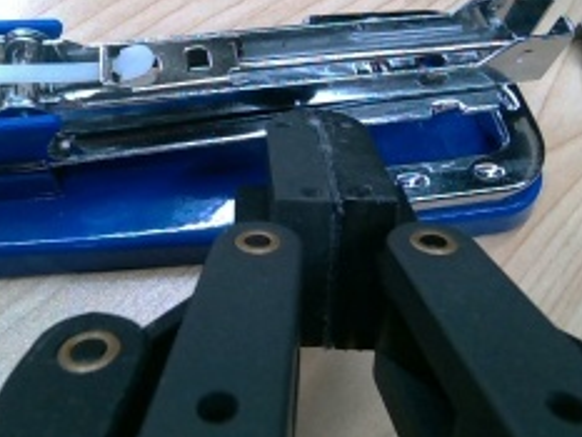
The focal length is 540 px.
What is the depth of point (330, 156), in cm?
8.3
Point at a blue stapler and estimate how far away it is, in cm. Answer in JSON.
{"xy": [83, 143], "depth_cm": 10.2}
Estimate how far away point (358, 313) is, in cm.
7.9
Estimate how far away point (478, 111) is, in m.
0.117
